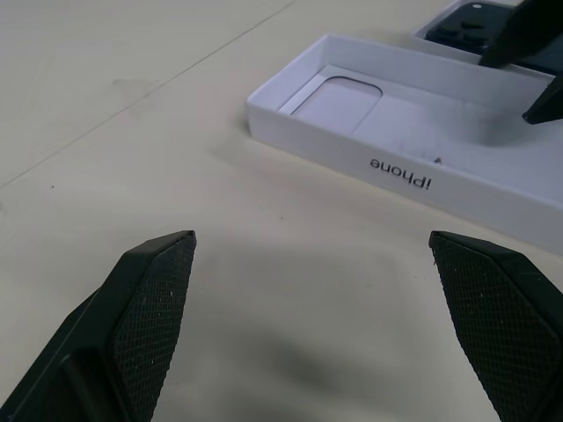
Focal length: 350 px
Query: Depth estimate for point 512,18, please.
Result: 19 cm
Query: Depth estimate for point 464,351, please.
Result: 8 cm
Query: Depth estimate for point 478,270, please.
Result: 8 cm
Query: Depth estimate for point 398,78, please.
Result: 23 cm
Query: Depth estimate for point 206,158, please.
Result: 19 cm
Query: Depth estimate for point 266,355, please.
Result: 11 cm
